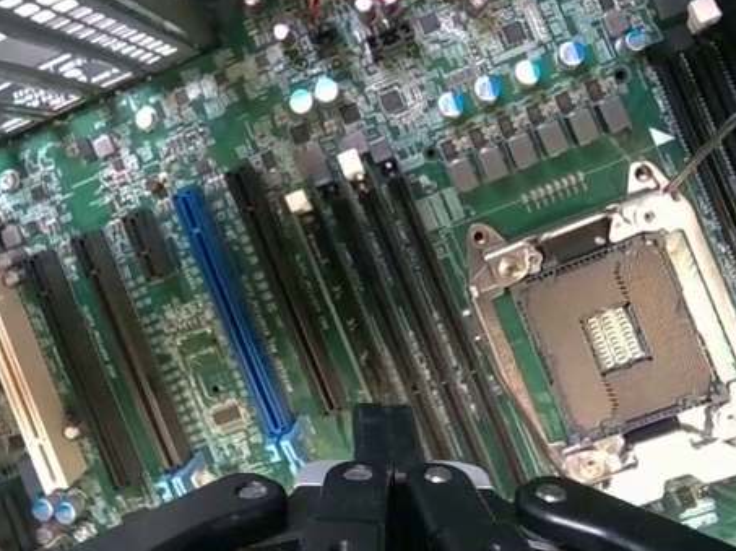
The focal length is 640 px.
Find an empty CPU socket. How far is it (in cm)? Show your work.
Pixel: (610, 337)
Opposite edges: (584, 257), (650, 423)
Span in the image = √((650 - 584)² + (423 - 257)²) = 179 px
Physical span ≈ 5.9 cm
Depth = focal length · physical span / span in the image = 640 · 5.9 / 179 = 21.1 cm
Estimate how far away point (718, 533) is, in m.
0.21
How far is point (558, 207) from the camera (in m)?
0.21
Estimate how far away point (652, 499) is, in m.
0.20
